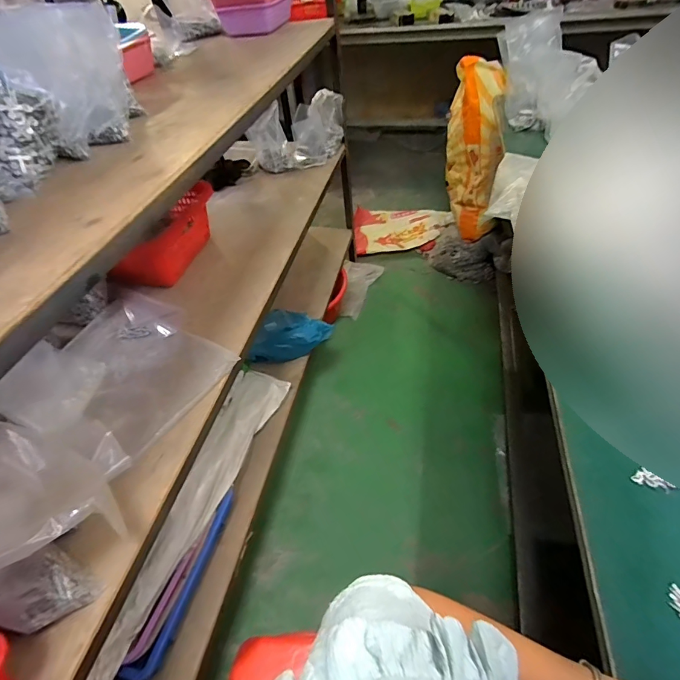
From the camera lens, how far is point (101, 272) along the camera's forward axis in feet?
1.518

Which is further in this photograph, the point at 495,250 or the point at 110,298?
the point at 495,250

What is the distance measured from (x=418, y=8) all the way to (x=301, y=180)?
1.704 m

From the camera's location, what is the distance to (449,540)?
113.6 cm

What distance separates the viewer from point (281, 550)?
3.660 ft

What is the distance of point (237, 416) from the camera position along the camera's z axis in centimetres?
110.5

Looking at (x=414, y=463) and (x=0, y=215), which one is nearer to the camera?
(x=0, y=215)

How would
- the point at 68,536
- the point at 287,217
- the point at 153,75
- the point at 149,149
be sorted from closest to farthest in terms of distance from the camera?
the point at 68,536 < the point at 149,149 < the point at 153,75 < the point at 287,217

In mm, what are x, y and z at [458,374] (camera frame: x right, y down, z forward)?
(408, 119, 1370)

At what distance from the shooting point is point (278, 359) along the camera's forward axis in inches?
52.01

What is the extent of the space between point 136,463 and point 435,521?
34.08 inches

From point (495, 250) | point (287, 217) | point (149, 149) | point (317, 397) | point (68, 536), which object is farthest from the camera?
point (495, 250)

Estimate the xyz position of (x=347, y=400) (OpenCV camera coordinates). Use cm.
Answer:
(2.7, 21.8, 144.6)

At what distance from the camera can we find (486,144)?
5.156 ft

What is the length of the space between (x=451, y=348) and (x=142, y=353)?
3.352 ft

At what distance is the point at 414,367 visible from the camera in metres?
1.463

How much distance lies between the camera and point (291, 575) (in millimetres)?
1072

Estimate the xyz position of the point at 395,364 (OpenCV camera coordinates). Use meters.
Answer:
(0.209, 0.092, 1.505)

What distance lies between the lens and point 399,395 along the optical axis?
1.403 m

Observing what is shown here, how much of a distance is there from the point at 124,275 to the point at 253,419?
0.496 m

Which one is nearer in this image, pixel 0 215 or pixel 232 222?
pixel 0 215

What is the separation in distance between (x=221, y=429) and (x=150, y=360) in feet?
0.990

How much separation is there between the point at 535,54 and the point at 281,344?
1.140 m
